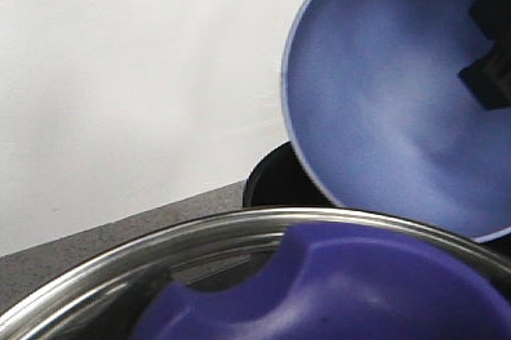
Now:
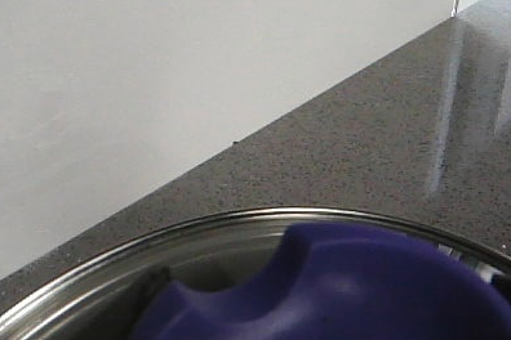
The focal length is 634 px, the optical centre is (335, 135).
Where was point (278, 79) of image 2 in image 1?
hidden
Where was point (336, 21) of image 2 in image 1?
hidden
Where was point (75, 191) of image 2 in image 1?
[279, 140]
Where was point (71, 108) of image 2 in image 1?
hidden
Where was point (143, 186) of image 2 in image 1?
hidden
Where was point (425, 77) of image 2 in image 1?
out of view
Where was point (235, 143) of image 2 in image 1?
hidden
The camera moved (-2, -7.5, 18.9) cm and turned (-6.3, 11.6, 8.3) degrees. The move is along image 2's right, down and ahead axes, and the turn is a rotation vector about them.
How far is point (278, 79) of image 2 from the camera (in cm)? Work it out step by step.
In image 1: hidden, so can't triangulate
Depth ≈ 49.0 cm
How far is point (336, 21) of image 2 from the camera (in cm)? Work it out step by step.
In image 1: hidden, so can't triangulate
Depth ≈ 52.6 cm
